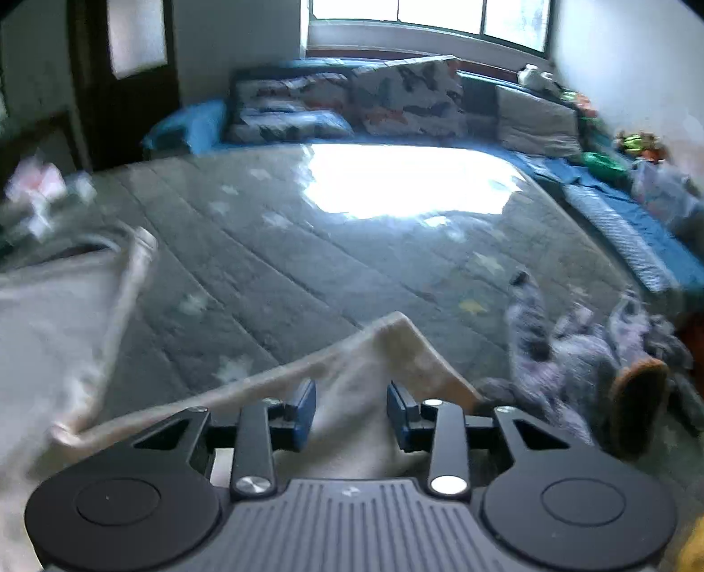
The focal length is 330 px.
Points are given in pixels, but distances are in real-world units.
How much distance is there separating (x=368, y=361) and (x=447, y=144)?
167.3 cm

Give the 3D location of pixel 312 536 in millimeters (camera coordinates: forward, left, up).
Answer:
(41, 6, -39)

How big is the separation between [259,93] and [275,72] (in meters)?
0.174

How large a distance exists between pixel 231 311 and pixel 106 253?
18.5 centimetres

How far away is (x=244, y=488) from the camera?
0.168 feet

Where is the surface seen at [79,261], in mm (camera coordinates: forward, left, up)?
(260, 284, 31)

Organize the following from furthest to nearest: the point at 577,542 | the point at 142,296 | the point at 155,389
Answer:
the point at 142,296, the point at 155,389, the point at 577,542

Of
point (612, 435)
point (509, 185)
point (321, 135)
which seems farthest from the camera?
point (321, 135)

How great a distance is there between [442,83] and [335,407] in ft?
6.324

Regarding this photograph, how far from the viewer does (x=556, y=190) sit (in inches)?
52.96

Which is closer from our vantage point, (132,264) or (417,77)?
(132,264)

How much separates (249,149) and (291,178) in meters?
0.144

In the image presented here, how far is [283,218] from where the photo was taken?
1.013 feet

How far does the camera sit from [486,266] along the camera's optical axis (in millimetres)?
263

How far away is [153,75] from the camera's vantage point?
1.655 m

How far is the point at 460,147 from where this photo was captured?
1.535 meters

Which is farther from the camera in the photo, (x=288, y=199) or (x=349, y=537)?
(x=288, y=199)

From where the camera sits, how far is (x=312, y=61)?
1613 millimetres

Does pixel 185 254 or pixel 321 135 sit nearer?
pixel 185 254

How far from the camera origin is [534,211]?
349 millimetres

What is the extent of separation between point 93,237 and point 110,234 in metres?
0.029

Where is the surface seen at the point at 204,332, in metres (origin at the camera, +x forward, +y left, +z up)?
(0.203, 0.098, -0.029)

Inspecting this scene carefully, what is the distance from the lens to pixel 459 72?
164.1cm
